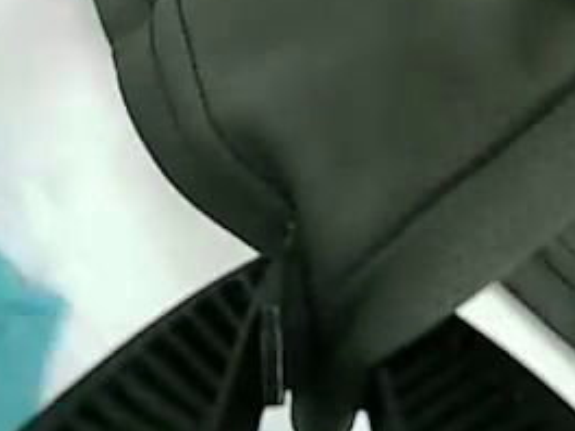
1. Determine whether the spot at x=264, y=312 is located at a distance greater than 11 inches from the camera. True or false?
false
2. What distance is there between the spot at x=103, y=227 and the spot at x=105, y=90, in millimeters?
Best guess: 35 millimeters.
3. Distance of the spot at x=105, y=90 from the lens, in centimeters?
It's roughly 22.9 centimeters from the lens.
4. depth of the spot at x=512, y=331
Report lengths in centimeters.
Maybe 23.4 centimeters.
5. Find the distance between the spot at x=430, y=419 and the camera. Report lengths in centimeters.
The depth is 10.0 centimeters.
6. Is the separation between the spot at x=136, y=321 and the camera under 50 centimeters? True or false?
true
